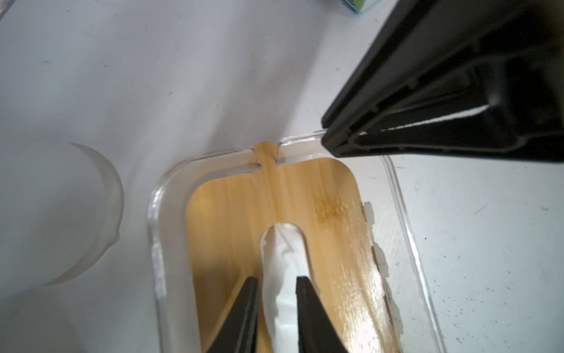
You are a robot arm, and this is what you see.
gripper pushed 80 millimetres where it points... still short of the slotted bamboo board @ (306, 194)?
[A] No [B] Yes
[A] No
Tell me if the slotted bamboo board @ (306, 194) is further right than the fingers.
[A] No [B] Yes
[B] Yes
